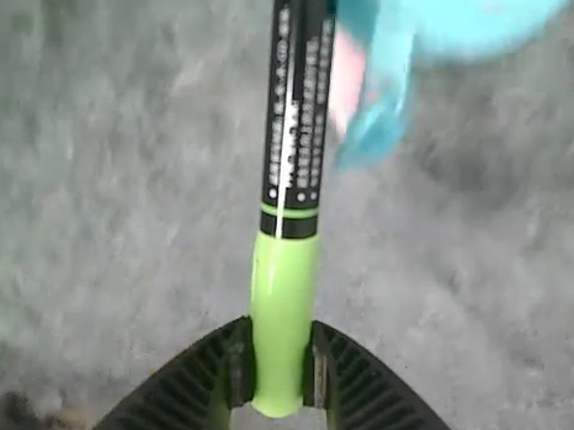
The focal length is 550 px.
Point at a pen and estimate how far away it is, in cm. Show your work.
Location: (298, 127)
Edge pixels: (263, 183), (321, 187)
Size in pixels = sqrt((321 - 263)^2 + (187 - 183)^2) = 58 px
Real size ≈ 1.2 cm
Distance = focal length * real size / size in pixels = 550 * 1.2 / 58 = 11.4 cm
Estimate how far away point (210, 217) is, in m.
0.20
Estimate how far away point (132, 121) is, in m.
0.18
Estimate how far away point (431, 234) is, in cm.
19.6
